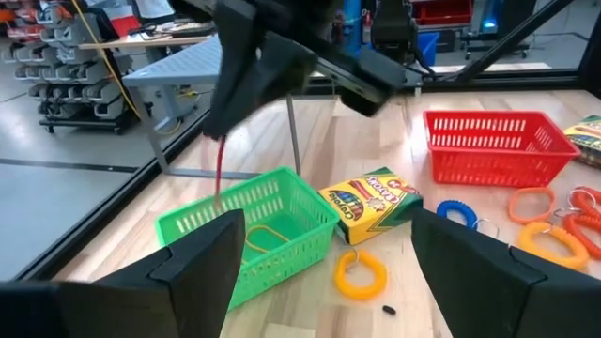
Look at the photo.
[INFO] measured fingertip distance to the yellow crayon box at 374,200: 9 inches
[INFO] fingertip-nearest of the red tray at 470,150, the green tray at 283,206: the green tray
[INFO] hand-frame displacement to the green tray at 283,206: 1 inch left, 4 inches down, 9 inches forward
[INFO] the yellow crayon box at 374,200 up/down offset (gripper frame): 4 inches down
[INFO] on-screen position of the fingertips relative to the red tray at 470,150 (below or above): below
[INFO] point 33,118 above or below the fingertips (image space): above
